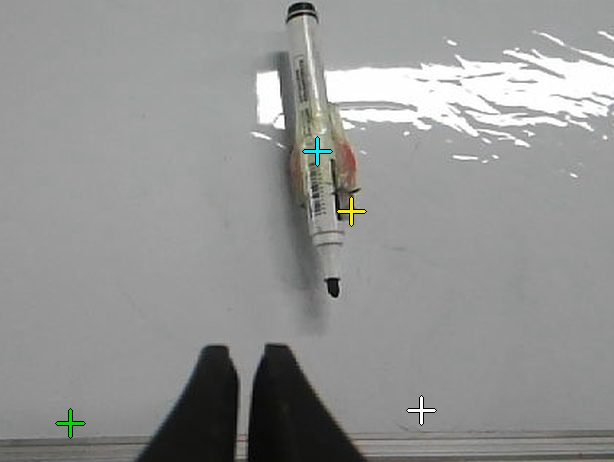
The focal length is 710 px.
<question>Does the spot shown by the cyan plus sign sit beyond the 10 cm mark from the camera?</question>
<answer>Yes.</answer>
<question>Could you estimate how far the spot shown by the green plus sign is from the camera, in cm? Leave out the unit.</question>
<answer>28.4</answer>
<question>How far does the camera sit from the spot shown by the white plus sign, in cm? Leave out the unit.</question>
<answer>30.3</answer>
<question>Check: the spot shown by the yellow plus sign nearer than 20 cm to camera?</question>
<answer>No.</answer>
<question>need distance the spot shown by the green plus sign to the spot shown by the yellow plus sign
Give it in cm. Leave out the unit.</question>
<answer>14.8</answer>
